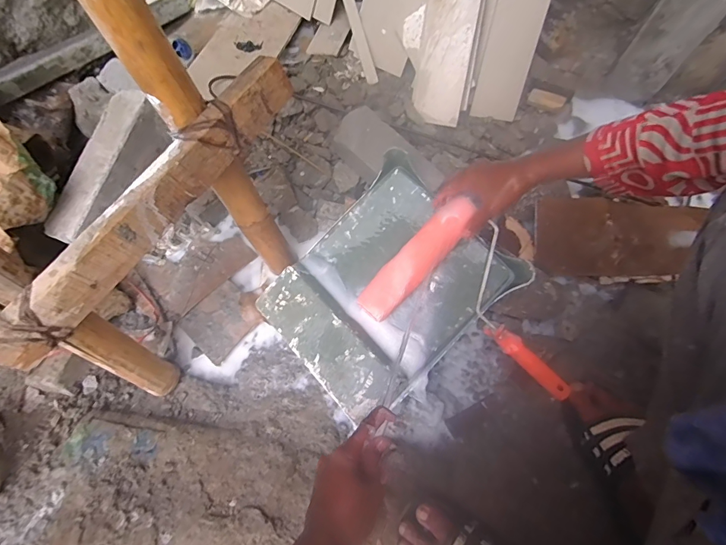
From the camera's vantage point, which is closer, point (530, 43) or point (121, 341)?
point (121, 341)

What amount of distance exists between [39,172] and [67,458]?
45.7cm

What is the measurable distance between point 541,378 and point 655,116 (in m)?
0.40

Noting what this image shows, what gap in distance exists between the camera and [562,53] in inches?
38.34

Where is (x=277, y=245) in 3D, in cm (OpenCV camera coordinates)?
(-15.5, -4.9, 68.7)

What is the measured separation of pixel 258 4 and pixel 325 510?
1.11 metres

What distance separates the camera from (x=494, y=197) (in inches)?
21.37

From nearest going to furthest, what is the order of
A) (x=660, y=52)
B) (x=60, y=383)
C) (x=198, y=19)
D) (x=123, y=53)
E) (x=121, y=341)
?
(x=123, y=53)
(x=121, y=341)
(x=60, y=383)
(x=660, y=52)
(x=198, y=19)

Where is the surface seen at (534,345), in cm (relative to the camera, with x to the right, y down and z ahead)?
(30.3, 12.8, 68.2)

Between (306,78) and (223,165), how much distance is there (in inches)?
19.13

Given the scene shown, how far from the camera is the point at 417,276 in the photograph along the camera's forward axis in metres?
0.58

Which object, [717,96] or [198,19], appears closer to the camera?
[717,96]

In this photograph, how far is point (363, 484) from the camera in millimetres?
376

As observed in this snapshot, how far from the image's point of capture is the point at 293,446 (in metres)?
0.60

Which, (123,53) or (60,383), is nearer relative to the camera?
(123,53)

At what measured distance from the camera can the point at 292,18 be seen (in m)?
0.95

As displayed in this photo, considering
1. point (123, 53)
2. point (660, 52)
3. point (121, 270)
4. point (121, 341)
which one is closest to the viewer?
point (123, 53)

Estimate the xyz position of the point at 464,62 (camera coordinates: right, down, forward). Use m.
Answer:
(0.210, -0.436, 0.781)

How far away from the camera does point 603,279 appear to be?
0.75 m

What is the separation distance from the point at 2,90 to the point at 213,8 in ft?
1.72

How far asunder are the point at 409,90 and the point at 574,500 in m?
0.84

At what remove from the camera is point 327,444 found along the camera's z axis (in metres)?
0.60

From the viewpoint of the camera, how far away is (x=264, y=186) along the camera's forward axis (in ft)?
2.63
